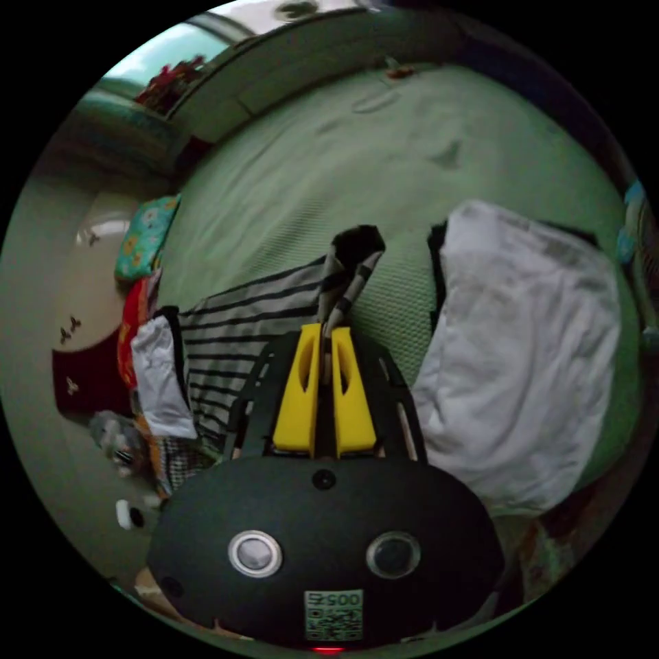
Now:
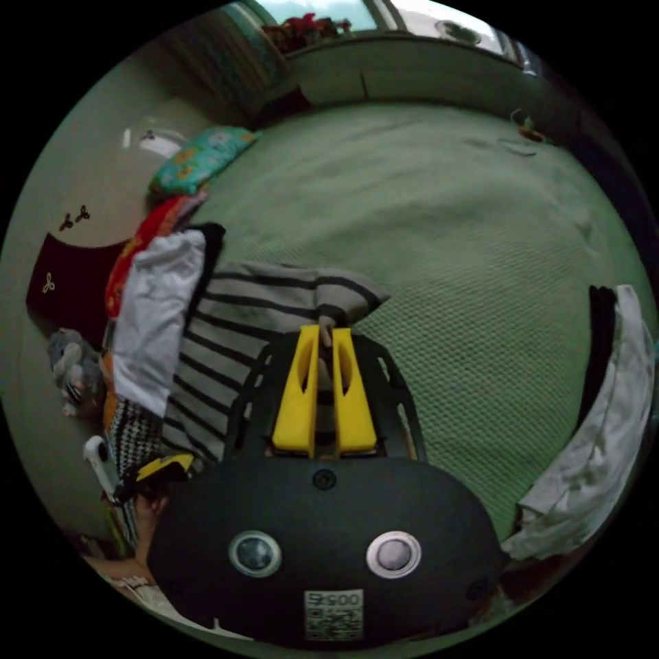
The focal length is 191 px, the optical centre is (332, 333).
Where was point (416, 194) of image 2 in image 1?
[264, 233]
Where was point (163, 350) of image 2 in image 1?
[171, 395]
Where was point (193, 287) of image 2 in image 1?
[173, 351]
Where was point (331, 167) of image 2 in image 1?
[221, 228]
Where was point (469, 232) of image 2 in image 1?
[297, 249]
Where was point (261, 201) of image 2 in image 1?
[191, 273]
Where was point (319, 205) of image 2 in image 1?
[218, 269]
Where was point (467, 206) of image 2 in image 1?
[297, 224]
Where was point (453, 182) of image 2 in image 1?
[291, 202]
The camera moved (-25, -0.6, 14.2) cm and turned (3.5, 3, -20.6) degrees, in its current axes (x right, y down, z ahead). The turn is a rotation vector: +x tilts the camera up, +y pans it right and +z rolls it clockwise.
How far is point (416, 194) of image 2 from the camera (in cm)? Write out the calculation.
In image 1: (264, 233)
Lens distortion: too large to triangulate
Estimated depth ~ 28.0 cm
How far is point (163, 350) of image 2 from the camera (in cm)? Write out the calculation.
In image 1: (171, 395)
Lens distortion: too large to triangulate
Estimated depth ~ 30.5 cm
